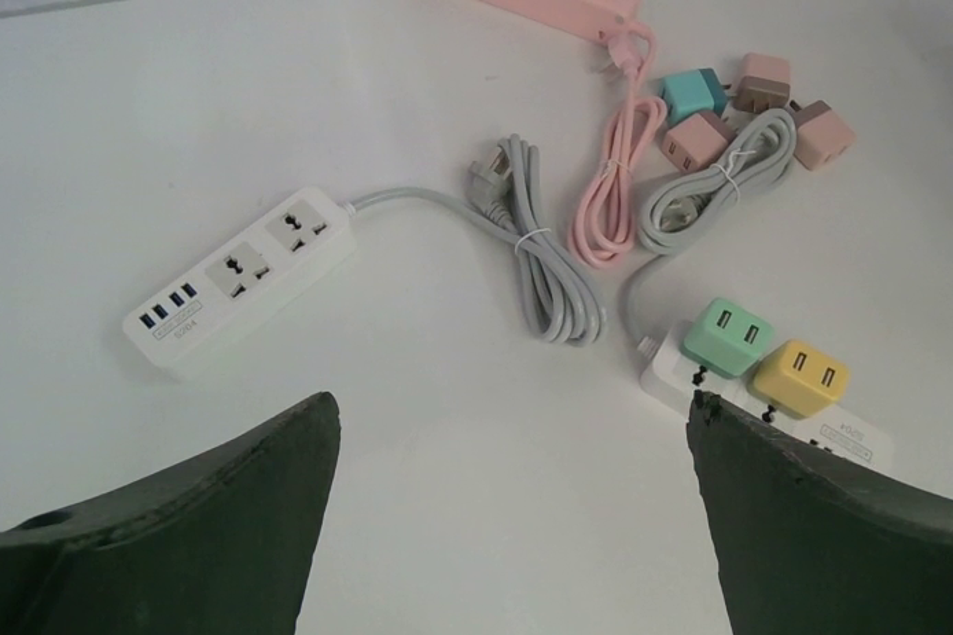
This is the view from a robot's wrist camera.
the white power strip at column 219, row 301_width	6 centimetres
the white power strip at column 219, row 301 distance from lens	38 centimetres
the green plug at column 728, row 337 width across	4 centimetres
the yellow plug at column 801, row 377 depth (from camera)	34 centimetres
length (the white power strip at column 219, row 301)	16 centimetres
